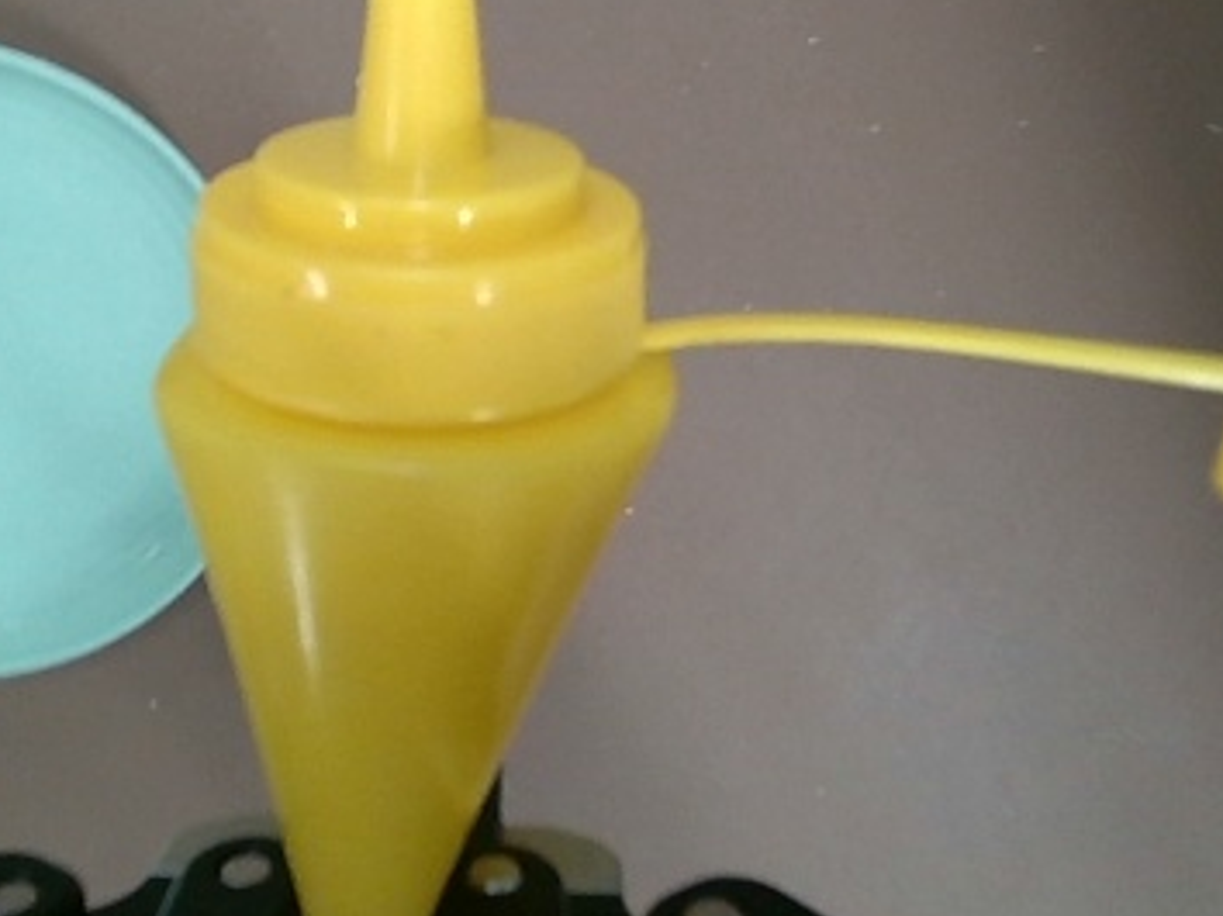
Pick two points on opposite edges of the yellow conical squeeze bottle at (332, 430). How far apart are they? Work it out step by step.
Physical span ≈ 3.7 cm
Edge pixels: (163, 367), (603, 532)
Apparent span = √((603 − 163)² + (532 − 367)²) = 470 px
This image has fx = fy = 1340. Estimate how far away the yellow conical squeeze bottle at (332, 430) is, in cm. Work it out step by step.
Depth = focal length × physical span ÷ apparent span = 1340 × 3.7 ÷ 470 = 10.5 cm
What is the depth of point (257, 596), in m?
0.10
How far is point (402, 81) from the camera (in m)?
0.10
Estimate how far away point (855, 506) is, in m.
0.47
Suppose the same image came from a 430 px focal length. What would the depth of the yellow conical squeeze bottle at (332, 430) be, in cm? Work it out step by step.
Depth = focal length × physical span ÷ apparent span = 430 × 3.7 ÷ 470 = 3.4 cm
